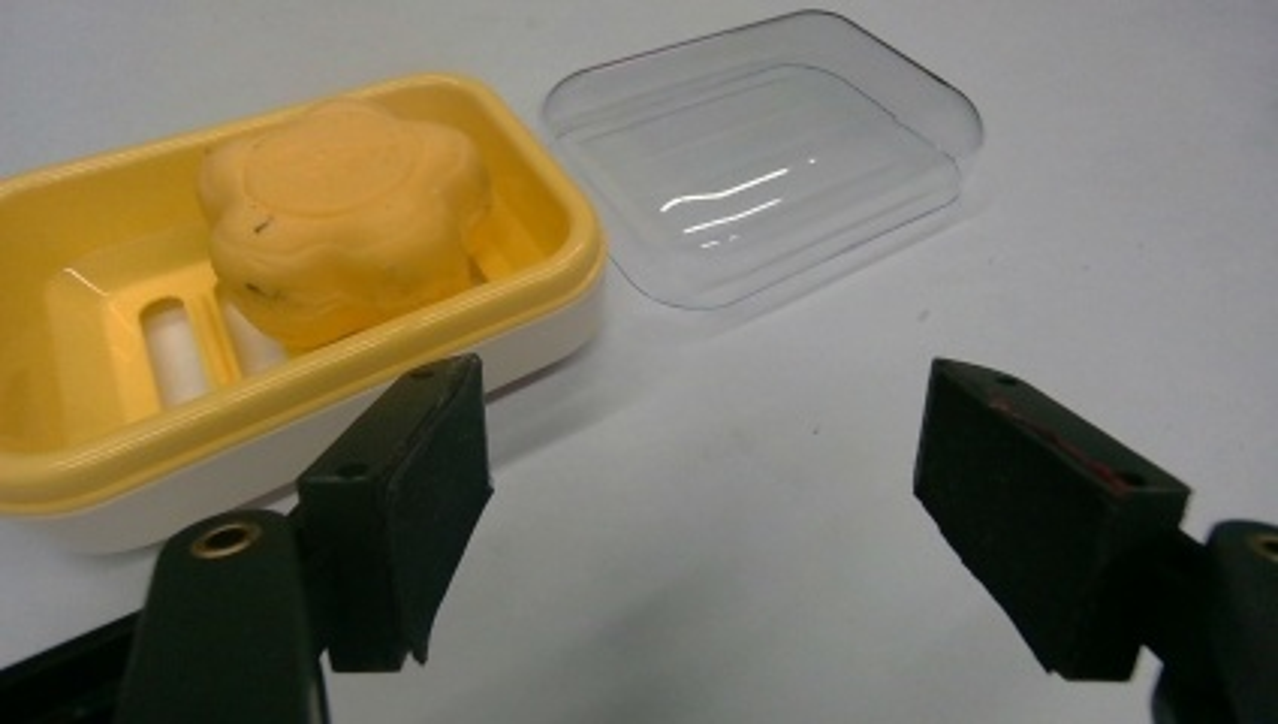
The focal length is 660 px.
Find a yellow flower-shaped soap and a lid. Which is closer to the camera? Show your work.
Yellow flower-shaped soap: at (345, 197), depth: about 13.7 cm
Lid: at (764, 143), depth: about 23.2 cm
Depths: 13.7 < 23.2
Closer: yellow flower-shaped soap
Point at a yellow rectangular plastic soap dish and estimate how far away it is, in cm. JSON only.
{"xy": [140, 426], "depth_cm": 11.3}
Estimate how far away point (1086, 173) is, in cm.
23.1
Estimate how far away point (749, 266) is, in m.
0.195
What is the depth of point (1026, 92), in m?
0.261
